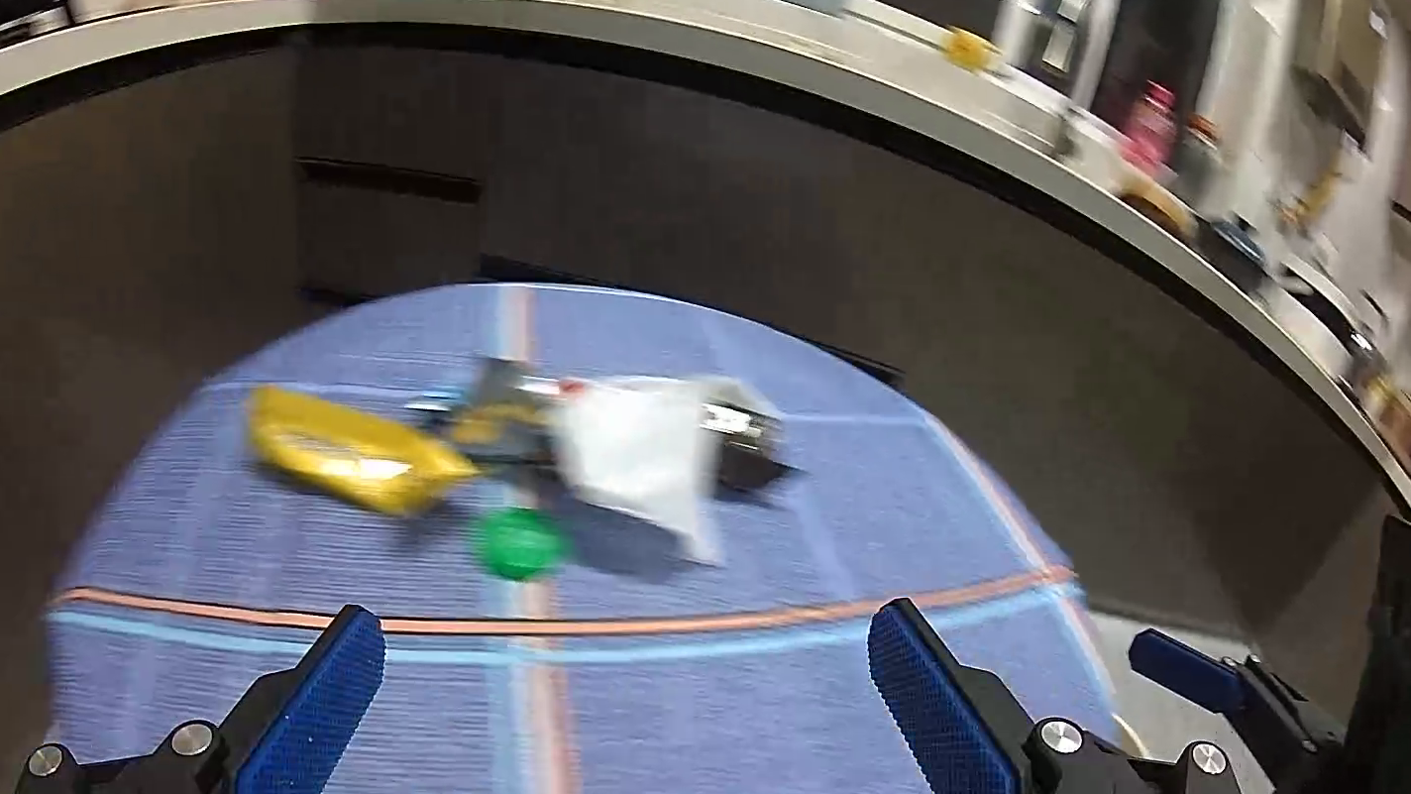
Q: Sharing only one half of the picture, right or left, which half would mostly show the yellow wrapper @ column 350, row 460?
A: left
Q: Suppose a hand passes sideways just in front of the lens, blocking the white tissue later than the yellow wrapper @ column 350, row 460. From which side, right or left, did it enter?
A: left
